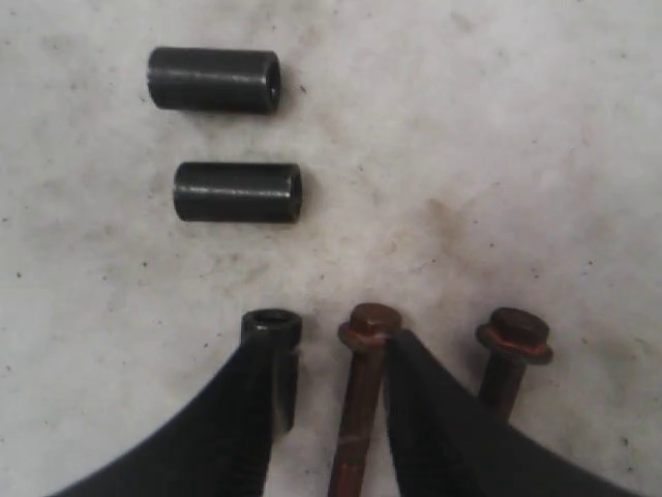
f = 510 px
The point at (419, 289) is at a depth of 15.3 cm.
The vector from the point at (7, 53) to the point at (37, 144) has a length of 3.0 cm.
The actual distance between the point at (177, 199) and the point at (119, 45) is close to 5.4 cm.
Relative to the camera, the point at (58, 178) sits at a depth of 16.2 cm.
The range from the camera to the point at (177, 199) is 14.2 cm.
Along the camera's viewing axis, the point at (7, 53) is 16.0 cm out.
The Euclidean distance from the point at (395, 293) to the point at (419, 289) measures 0.7 cm.
